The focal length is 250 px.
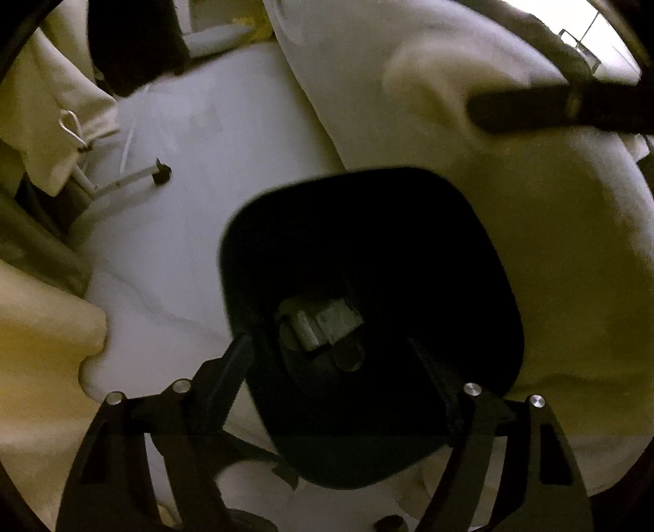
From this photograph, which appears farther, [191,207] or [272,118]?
[272,118]

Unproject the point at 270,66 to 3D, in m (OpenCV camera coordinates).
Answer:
(-0.200, -0.745, 0.677)

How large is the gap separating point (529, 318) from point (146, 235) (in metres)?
0.623

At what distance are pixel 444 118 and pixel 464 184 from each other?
0.227ft

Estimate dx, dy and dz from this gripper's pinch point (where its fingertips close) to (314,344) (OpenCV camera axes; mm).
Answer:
(-15, 78, 243)

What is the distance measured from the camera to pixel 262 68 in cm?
67.1

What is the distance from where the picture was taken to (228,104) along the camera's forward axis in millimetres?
583

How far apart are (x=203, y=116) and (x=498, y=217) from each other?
74.1 centimetres

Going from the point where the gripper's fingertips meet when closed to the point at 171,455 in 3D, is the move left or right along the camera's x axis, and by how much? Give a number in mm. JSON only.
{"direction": "left", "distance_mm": 38}

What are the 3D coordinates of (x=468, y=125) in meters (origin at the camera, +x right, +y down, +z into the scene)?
(0.126, -0.127, 0.167)

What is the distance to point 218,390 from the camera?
0.070 m

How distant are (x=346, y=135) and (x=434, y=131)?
214mm

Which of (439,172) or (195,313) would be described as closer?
(439,172)

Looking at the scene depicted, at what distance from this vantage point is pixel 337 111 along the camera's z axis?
393mm

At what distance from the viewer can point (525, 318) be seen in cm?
15.8

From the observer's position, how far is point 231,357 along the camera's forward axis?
88 millimetres

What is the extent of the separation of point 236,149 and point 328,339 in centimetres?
47.6

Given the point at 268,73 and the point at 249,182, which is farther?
the point at 268,73

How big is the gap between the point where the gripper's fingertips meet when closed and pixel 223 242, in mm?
90

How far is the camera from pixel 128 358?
0.350 metres

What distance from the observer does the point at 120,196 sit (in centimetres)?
44.8

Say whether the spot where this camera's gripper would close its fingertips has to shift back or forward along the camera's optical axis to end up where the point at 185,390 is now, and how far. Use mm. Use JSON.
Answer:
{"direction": "back", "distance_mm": 64}

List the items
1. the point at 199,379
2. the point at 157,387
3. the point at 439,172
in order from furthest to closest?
the point at 157,387, the point at 439,172, the point at 199,379

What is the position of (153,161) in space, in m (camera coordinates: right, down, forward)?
(-0.443, -0.283, 0.491)

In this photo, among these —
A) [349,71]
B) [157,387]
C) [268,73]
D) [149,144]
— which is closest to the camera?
[349,71]

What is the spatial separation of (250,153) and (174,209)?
21.7 centimetres

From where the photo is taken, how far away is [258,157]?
52.4cm
